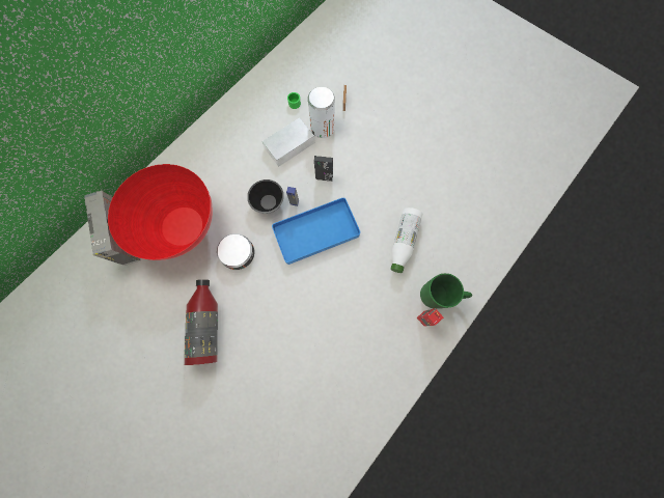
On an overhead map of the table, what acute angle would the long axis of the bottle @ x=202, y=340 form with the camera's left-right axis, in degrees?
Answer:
86
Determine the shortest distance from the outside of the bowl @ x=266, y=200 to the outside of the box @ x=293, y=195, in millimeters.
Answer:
11
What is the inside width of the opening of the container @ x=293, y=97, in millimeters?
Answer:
29
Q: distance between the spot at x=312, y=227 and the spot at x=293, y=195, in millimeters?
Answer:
98
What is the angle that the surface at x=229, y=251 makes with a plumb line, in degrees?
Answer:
90
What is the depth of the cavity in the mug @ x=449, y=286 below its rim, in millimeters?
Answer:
89
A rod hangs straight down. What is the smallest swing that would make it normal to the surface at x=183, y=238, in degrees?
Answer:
1
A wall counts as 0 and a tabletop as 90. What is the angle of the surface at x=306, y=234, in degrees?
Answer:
90
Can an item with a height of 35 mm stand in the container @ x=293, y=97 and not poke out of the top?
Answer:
No.
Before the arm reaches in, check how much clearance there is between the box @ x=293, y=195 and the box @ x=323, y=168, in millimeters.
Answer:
73
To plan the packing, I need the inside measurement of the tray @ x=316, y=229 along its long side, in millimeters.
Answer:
193
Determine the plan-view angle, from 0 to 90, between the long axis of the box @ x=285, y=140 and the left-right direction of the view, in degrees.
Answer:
37
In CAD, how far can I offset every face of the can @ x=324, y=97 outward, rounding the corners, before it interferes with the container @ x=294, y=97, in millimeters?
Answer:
60
